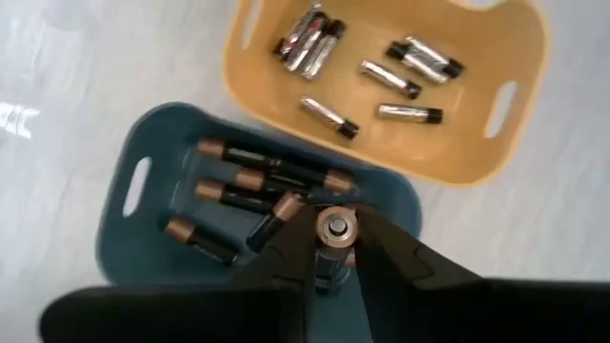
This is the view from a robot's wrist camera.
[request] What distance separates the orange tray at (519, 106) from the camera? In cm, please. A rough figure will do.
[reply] Around 16 cm.
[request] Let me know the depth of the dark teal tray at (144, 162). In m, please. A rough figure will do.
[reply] It's roughly 0.18 m from the lens.
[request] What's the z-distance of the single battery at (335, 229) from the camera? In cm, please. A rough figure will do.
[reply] 9 cm.
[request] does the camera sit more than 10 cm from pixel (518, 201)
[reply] yes
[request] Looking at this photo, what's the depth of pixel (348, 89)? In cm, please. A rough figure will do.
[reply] Approximately 21 cm.
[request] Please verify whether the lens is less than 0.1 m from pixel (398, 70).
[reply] no
